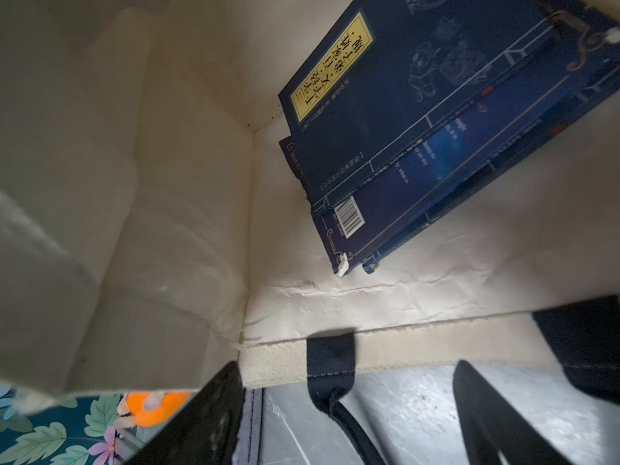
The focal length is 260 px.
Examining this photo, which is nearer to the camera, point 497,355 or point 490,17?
point 490,17

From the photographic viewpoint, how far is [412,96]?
6.42 inches

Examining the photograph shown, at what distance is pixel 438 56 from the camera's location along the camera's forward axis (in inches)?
5.98

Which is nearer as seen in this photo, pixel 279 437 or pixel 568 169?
pixel 568 169

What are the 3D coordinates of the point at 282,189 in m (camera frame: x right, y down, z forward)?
(-0.026, -0.042, 0.270)

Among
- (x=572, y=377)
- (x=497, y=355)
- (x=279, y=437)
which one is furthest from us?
(x=279, y=437)

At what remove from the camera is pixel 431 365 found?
0.598ft

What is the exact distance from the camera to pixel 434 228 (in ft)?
0.59

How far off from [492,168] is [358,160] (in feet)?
0.29

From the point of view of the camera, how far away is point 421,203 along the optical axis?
16.3cm

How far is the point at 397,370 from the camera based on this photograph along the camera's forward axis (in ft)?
0.65

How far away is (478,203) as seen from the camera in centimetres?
16.3

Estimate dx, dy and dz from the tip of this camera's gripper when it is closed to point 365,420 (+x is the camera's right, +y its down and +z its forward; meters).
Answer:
(0.035, 0.094, 0.116)

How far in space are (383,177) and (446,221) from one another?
0.05 meters

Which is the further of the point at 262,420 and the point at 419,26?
the point at 262,420

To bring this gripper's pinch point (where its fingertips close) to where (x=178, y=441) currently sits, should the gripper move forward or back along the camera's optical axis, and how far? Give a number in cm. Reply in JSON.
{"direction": "back", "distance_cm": 2.9}

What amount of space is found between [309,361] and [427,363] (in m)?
0.09

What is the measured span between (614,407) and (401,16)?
0.25m

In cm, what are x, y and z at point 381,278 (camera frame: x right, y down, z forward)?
(5.9, 3.4, 20.4)

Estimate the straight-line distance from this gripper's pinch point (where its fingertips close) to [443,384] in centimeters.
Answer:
12.7

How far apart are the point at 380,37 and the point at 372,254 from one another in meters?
0.15

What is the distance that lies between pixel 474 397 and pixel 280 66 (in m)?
0.27

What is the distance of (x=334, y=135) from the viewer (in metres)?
0.21

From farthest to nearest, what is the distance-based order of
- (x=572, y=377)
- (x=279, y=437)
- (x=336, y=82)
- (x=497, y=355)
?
(x=279, y=437)
(x=336, y=82)
(x=497, y=355)
(x=572, y=377)

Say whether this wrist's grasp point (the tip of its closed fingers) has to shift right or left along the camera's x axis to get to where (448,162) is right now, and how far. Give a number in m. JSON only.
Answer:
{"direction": "right", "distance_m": 0.074}

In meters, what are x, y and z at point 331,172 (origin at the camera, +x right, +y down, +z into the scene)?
(0.019, -0.046, 0.209)

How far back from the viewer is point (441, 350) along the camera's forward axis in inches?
6.98
